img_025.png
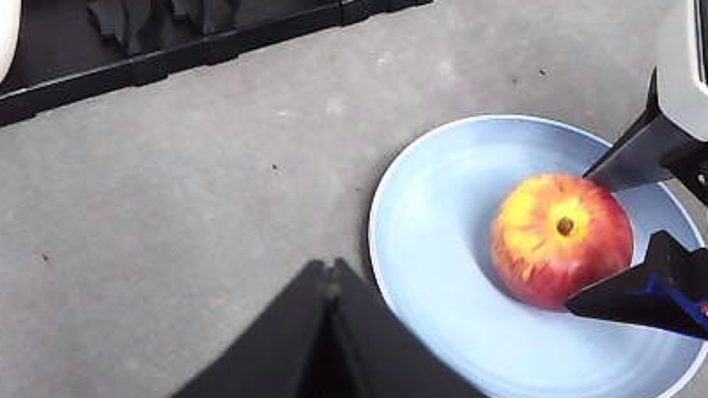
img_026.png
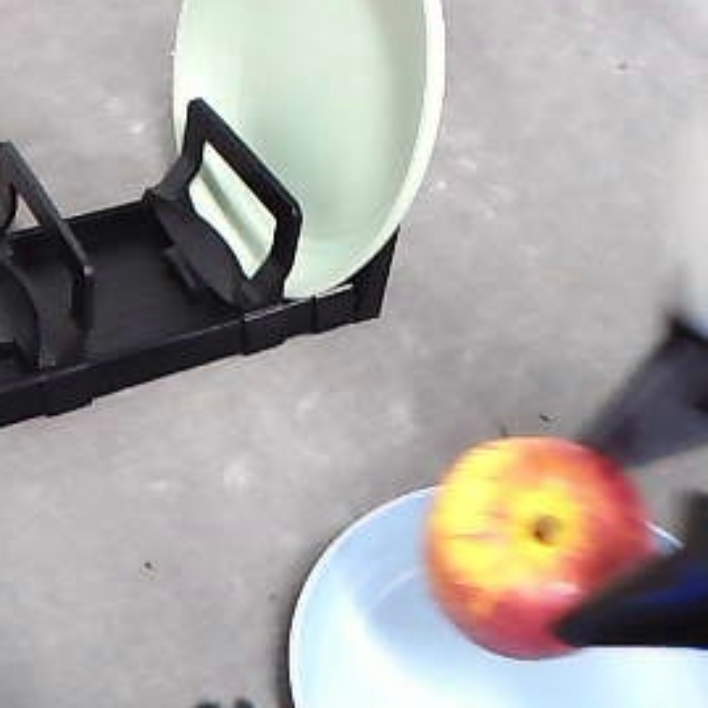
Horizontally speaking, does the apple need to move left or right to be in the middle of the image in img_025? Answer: Left.
